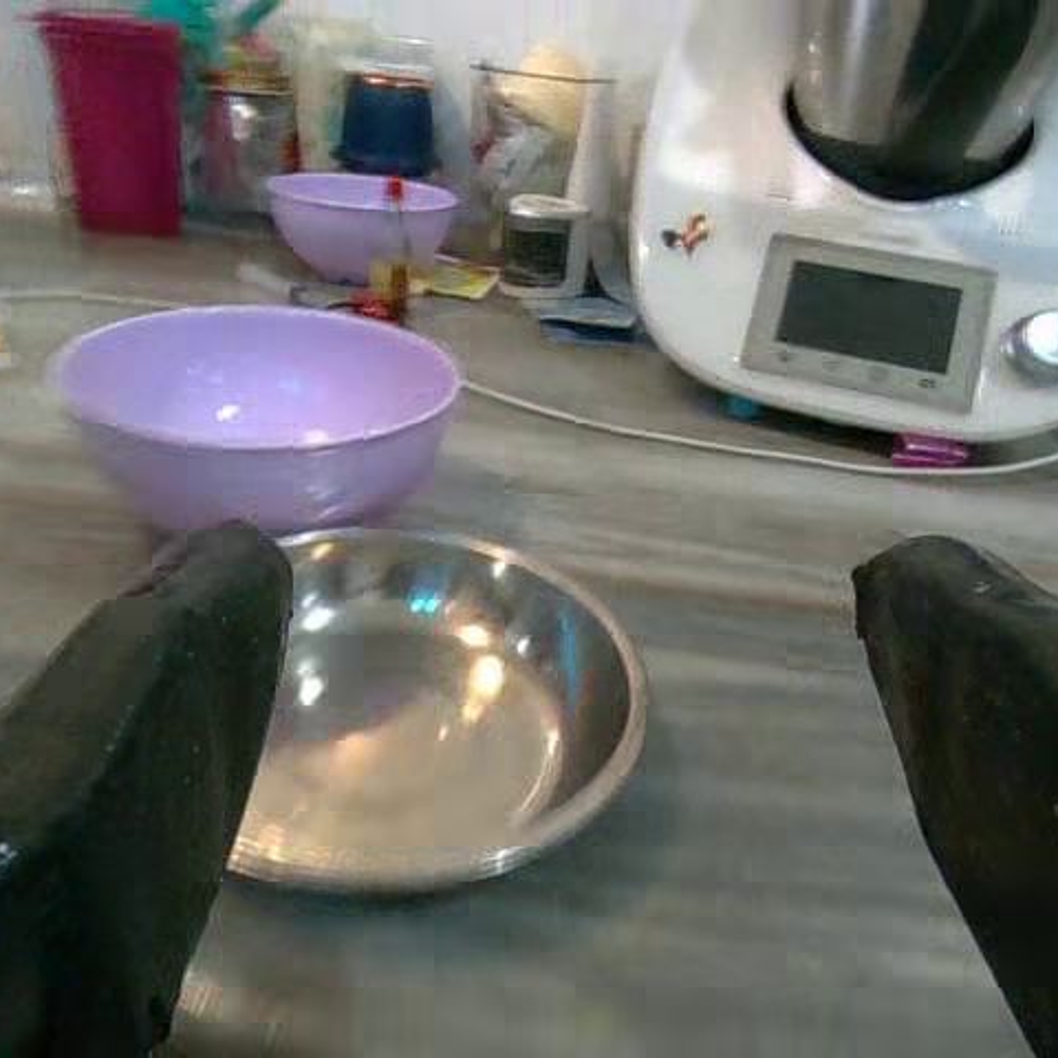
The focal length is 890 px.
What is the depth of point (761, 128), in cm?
51.8
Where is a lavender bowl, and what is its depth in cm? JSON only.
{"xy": [256, 406], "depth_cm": 36.0}
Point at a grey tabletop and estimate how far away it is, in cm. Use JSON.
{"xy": [770, 884], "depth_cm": 21.3}
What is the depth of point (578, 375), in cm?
53.6
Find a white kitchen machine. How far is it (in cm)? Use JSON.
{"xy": [891, 210], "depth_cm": 48.6}
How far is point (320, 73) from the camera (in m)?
0.728
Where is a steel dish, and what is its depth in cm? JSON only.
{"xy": [428, 706], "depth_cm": 24.9}
